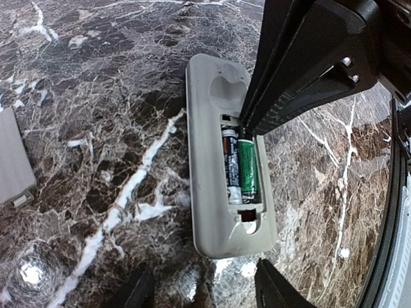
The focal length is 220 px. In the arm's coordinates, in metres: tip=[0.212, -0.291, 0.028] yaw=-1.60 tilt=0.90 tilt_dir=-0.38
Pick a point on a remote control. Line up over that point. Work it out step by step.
Remote control: pixel (212, 212)
Spot straight below the gripper: (191, 268)
Offset right in the image ≈ 0.003 m
Offset up in the image ≈ 0.029 m
Image right, in the arm's axes = (cos(yaw), sin(yaw)) = (cos(-1.60), sin(-1.60)) = (-0.029, -1.000)
Image up, in the arm's axes = (-sin(yaw), cos(yaw)) = (1.000, -0.029)
Move = offset right × image right + offset up × image up = 0.003 × (-0.029, -1.000) + 0.029 × (1.000, -0.029) = (0.029, -0.004) m
Goal = tip + move = (0.212, -0.291) + (0.029, -0.004) = (0.241, -0.295) m
Distance to move = √(0.029² + (-0.004)²) = 0.029 m
Already lined up (within 0.02 m)? 0.029 ≥ 0.02, so no
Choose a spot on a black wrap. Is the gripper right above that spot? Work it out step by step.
Black wrap: pixel (230, 168)
Spot straight below the gripper: (191, 268)
Offset right in the image ≈ 0.013 m
Offset up in the image ≈ 0.052 m
Image right, in the arm's axes = (cos(yaw), sin(yaw)) = (cos(-1.60), sin(-1.60)) = (-0.029, -1.000)
Image up, in the arm's axes = (-sin(yaw), cos(yaw)) = (1.000, -0.029)
Move = offset right × image right + offset up × image up = 0.013 × (-0.029, -1.000) + 0.052 × (1.000, -0.029) = (0.052, -0.015) m
Goal = tip + move = (0.212, -0.291) + (0.052, -0.015) = (0.264, -0.306) m
Distance to move = √(0.052² + (-0.015)²) = 0.054 m
Lined up (within 0.02 m)? 0.054 ≥ 0.02, so no
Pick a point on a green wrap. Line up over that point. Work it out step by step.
Green wrap: pixel (248, 170)
Spot straight below the gripper: (191, 268)
Offset right in the image ≈ 0.024 m
Offset up in the image ≈ 0.052 m
Image right, in the arm's axes = (cos(yaw), sin(yaw)) = (cos(-1.60), sin(-1.60)) = (-0.029, -1.000)
Image up, in the arm's axes = (-sin(yaw), cos(yaw)) = (1.000, -0.029)
Move = offset right × image right + offset up × image up = 0.024 × (-0.029, -1.000) + 0.052 × (1.000, -0.029) = (0.051, -0.026) m
Goal = tip + move = (0.212, -0.291) + (0.051, -0.026) = (0.263, -0.317) m
Distance to move = √(0.051² + (-0.026)²) = 0.057 m
Already lined up (within 0.02 m)? 0.057 ≥ 0.02, so no
